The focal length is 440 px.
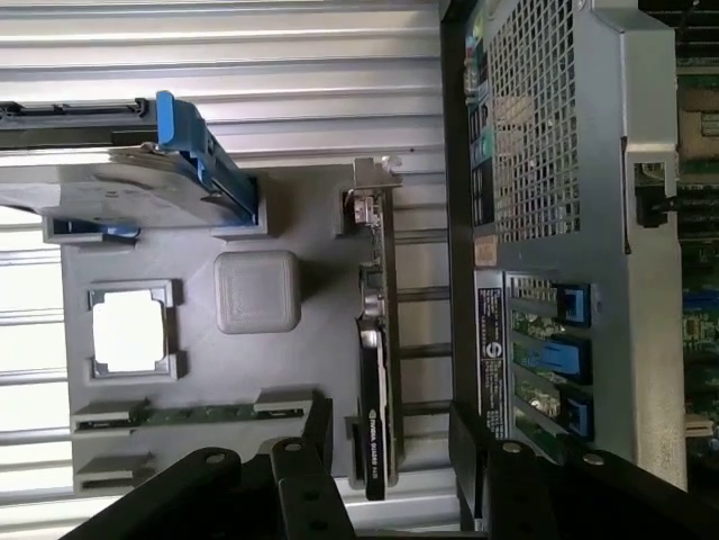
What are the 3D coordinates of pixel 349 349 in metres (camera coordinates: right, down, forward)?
(-0.006, 0.049, 0.292)

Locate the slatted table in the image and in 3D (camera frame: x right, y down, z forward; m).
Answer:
(281, 66), at (-0.052, -0.140, 0.296)

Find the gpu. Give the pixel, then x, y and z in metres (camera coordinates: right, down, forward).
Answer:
(376, 372), at (0.009, 0.049, 0.222)

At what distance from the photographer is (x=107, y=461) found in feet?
0.906

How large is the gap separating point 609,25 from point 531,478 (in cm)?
13.8

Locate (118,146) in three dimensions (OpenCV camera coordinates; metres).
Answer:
(-0.078, -0.041, 0.142)

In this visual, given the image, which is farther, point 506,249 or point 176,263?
point 176,263

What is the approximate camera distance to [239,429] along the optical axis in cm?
27.4

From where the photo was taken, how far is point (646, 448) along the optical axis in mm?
134

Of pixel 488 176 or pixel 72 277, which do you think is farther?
pixel 72 277

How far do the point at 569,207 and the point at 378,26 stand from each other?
0.203m

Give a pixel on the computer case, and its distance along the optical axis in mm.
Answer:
(563,158), 171 mm

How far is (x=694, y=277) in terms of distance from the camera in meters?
0.290

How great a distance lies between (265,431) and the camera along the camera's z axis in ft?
0.902

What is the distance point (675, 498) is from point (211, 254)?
263mm

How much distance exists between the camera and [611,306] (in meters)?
0.143

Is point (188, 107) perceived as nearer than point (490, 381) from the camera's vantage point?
Yes

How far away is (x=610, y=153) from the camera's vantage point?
0.140m

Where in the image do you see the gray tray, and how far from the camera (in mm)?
[292, 242], 290 mm

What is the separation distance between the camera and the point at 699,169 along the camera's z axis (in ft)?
0.943

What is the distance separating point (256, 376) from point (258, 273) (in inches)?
6.06
